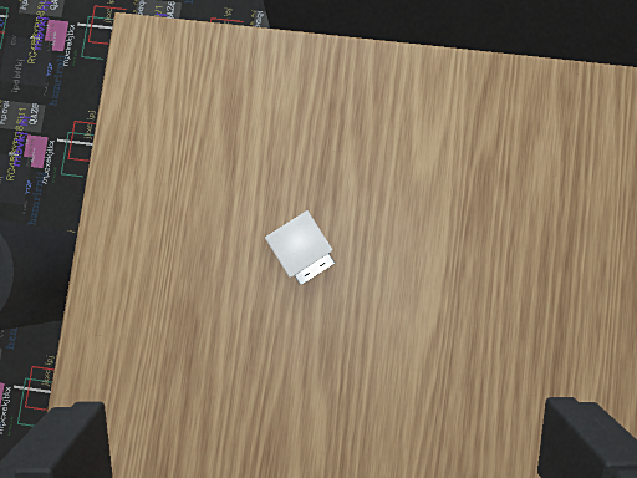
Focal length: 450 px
The distance from the camera to the plug @ (301,248) comes out to 32.8 centimeters.
Looking through the camera, the spot at (239,252) is about 33.8 centimeters away.
The camera is separated from the spot at (408,9) by 86.9 centimeters.
In this image, the depth of the spot at (98,76) is roughly 102.1 centimeters.
The front-to-back separation from the spot at (414,337) back to the spot at (52,92) is 69.3 centimeters.
The depth at the spot at (274,252) is 32.8 centimeters.
